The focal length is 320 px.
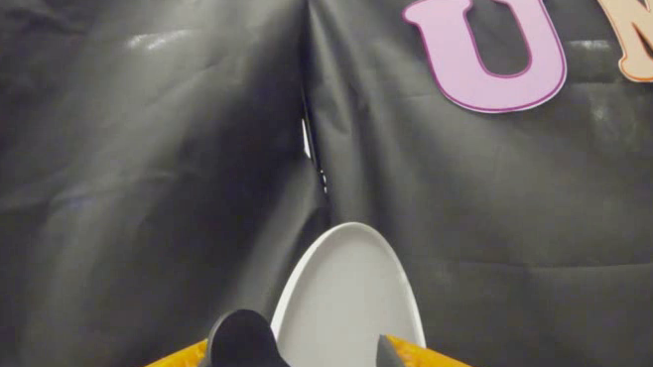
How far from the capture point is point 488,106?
1.640 feet

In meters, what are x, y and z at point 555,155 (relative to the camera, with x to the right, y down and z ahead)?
(0.378, -0.059, 0.425)

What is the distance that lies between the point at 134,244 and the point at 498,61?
661 mm

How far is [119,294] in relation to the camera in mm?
275

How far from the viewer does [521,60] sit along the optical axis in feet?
1.513

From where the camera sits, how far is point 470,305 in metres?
0.471

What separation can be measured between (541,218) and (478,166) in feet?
0.489

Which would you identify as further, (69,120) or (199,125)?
(199,125)

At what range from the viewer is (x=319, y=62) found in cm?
60.7

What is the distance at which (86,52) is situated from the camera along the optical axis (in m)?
0.318

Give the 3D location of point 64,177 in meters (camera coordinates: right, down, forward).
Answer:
(-0.293, -0.013, 0.269)

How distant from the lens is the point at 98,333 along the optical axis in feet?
0.786

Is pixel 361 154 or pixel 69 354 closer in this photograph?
pixel 69 354

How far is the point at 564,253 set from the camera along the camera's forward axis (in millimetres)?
399

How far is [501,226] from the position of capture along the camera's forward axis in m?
0.464

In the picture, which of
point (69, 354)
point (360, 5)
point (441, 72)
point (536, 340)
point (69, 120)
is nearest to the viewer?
point (69, 354)

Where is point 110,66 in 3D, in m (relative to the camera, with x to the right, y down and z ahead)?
(-0.295, -0.192, 0.340)

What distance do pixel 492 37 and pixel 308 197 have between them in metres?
0.503

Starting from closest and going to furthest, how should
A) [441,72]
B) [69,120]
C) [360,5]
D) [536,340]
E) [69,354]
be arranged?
[69,354] < [69,120] < [536,340] < [441,72] < [360,5]

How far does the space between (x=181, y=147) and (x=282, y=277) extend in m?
0.251

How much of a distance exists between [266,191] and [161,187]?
169mm

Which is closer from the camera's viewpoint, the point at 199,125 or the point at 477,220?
the point at 199,125

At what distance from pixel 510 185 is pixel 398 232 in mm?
218
